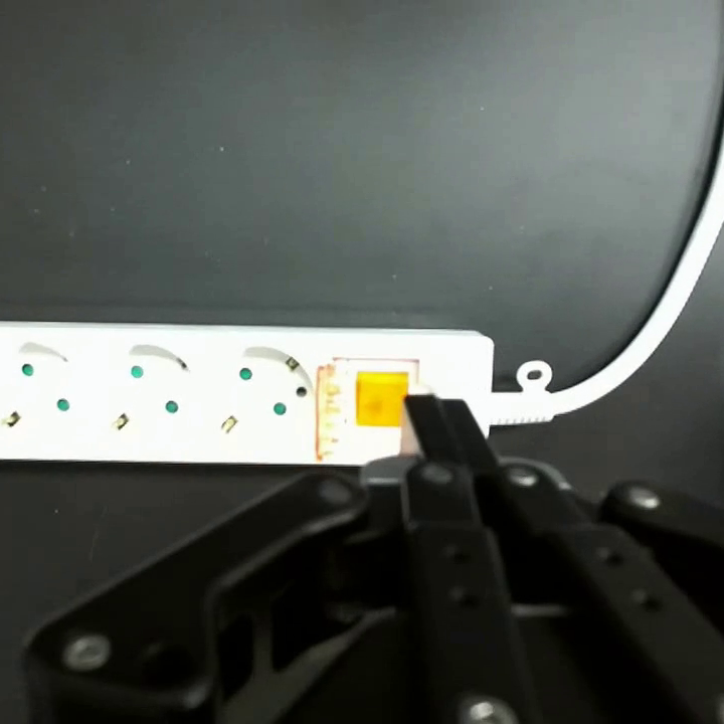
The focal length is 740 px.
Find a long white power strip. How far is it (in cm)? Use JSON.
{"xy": [161, 393], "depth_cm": 28.3}
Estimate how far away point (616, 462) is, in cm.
31.4
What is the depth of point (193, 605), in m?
0.09
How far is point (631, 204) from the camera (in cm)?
30.1
